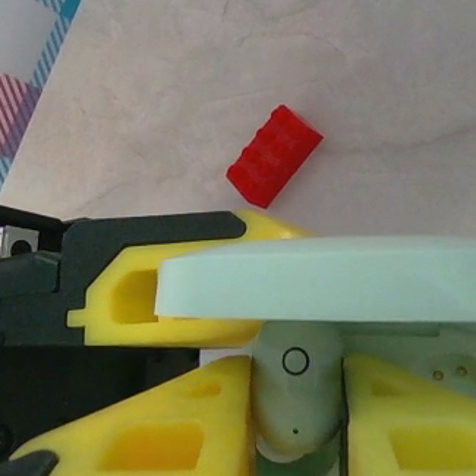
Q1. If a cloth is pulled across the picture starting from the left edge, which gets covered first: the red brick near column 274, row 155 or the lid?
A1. The red brick

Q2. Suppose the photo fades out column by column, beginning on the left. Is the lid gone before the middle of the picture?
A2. No

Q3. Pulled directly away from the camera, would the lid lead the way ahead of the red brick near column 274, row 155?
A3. No

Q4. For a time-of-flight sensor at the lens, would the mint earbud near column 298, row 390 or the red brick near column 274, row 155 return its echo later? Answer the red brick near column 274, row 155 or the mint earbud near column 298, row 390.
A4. The red brick

